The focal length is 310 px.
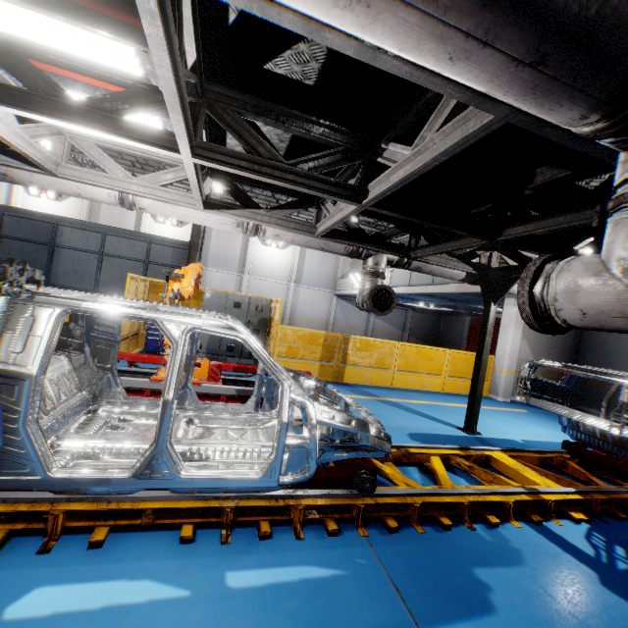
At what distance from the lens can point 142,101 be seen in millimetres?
3070

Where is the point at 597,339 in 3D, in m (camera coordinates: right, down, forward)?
(10.57, 0.93, 11.72)

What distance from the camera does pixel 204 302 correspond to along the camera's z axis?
9695 millimetres

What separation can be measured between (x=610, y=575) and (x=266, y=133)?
237 inches

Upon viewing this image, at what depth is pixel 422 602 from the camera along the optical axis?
2.39 meters

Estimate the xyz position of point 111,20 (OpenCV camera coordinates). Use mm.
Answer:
(-1481, -2148, 2295)

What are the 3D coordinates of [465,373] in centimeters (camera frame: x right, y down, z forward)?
(534, 209, 1106)

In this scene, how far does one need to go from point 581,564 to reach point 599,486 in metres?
2.03

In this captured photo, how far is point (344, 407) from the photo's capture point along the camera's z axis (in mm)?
4316

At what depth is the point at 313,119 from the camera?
3500 mm

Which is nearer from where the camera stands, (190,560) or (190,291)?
(190,560)

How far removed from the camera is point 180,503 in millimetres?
2730

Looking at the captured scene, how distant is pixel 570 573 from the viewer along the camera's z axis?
2.97 m

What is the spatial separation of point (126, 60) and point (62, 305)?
2.06 m

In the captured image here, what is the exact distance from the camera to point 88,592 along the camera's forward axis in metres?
2.07

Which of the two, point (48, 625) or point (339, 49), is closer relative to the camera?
point (339, 49)

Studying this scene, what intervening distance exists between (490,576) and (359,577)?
4.01 ft

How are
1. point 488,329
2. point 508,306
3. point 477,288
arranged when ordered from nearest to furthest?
1. point 488,329
2. point 508,306
3. point 477,288

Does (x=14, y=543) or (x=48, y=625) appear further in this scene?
(x=14, y=543)

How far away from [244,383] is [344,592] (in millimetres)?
4749

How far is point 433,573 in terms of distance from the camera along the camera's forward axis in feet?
8.85

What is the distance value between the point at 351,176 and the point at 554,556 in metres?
4.82

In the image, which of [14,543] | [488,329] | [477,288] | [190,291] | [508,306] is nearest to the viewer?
[14,543]
